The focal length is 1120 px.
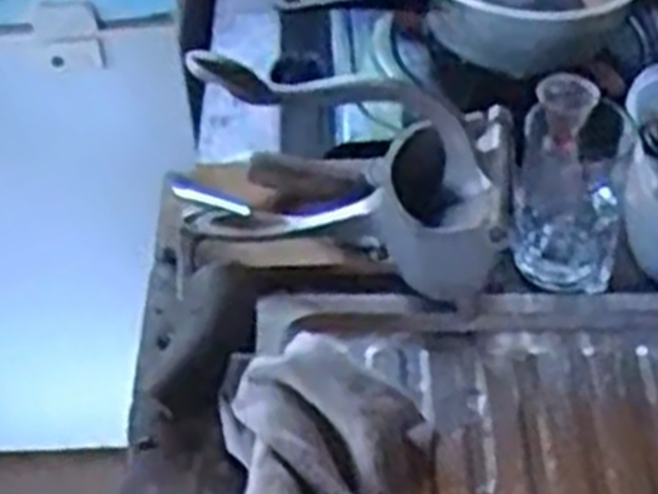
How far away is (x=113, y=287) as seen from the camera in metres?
1.754

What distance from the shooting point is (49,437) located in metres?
1.999

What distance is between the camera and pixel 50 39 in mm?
1246

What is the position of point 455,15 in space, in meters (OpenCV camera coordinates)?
(0.106, -0.195, 0.950)

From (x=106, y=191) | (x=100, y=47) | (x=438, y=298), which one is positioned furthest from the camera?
(x=106, y=191)

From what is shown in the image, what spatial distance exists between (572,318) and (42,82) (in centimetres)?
77.2

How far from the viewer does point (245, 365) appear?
0.734 meters

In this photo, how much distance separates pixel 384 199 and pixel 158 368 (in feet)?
0.644

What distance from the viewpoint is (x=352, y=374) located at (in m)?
0.690

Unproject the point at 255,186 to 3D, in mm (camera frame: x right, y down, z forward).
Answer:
(-57, -46, 864)

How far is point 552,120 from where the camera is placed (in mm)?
807

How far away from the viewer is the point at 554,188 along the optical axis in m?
0.825

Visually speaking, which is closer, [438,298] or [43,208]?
[438,298]

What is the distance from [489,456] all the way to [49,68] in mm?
762

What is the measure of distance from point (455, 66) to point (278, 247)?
329 millimetres

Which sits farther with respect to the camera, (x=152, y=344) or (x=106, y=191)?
(x=106, y=191)

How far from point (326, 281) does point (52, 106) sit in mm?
682

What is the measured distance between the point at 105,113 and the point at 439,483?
2.735ft

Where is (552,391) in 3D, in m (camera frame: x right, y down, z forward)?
(0.150, 0.097, 0.758)

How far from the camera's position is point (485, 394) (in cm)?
75.2

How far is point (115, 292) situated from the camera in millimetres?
1765

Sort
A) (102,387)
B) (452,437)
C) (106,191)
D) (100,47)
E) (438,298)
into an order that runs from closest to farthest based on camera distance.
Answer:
(452,437)
(438,298)
(100,47)
(106,191)
(102,387)
